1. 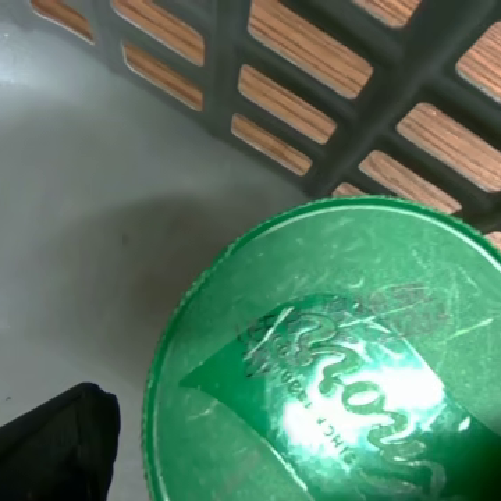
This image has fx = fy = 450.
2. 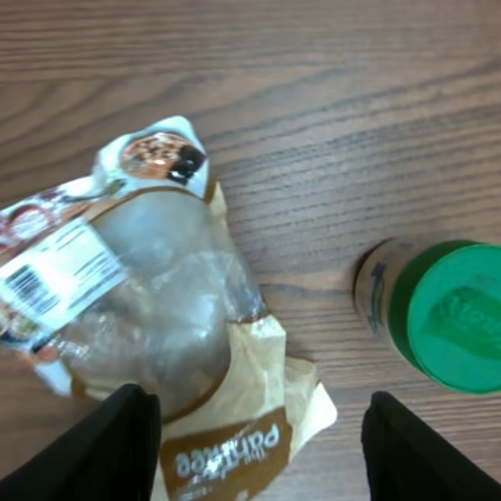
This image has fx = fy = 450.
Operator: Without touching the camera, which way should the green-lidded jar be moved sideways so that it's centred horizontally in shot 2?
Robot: Left.
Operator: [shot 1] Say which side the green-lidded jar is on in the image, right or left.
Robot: Right.
